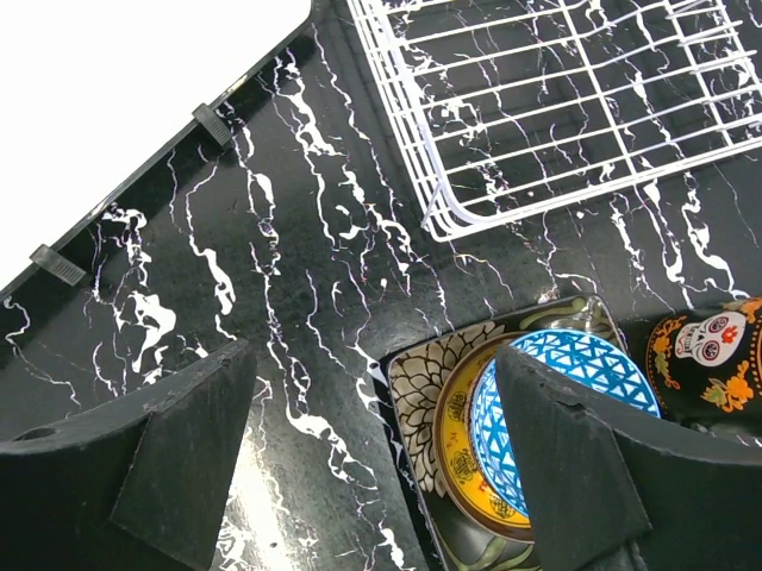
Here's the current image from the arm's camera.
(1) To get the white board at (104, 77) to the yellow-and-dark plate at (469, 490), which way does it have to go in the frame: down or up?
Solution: down
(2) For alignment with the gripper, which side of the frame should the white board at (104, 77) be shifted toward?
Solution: right
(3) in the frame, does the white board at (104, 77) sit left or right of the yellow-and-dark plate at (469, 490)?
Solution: left
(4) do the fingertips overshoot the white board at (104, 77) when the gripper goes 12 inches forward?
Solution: yep
